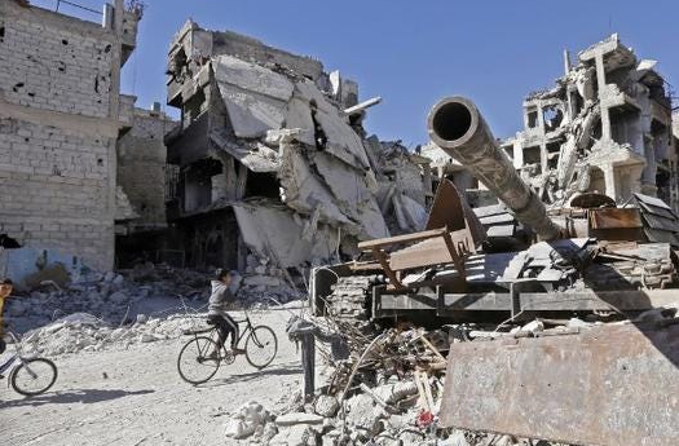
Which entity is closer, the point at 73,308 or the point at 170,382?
the point at 170,382

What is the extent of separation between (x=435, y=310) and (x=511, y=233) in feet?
5.30

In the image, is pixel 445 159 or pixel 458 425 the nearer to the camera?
pixel 458 425

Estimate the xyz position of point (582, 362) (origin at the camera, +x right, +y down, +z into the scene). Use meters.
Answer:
(1.45, 0.83, 2.81)

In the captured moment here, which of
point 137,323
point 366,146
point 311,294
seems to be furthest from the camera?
point 366,146

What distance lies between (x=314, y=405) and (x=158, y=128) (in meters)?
28.2

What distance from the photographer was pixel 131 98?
30179 millimetres

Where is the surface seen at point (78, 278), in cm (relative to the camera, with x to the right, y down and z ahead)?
(-872, 187, 1659)

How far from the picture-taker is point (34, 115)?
17021 millimetres

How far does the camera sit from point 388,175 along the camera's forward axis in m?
29.5

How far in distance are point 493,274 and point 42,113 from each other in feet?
56.4

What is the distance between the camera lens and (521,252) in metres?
5.69

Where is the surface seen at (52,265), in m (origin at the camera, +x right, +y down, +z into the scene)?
(-9.39, 1.41, 16.29)

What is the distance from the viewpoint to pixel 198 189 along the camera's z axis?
2389cm

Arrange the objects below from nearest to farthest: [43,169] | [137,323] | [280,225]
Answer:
1. [137,323]
2. [43,169]
3. [280,225]

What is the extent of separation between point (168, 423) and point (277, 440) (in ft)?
6.12

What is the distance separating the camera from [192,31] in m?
26.8

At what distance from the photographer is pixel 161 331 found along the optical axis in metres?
12.2

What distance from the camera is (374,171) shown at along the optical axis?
26776mm

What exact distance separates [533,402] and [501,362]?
1.18 ft

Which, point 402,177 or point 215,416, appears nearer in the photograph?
point 215,416

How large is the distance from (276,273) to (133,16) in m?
11.6

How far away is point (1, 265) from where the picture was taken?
1558cm
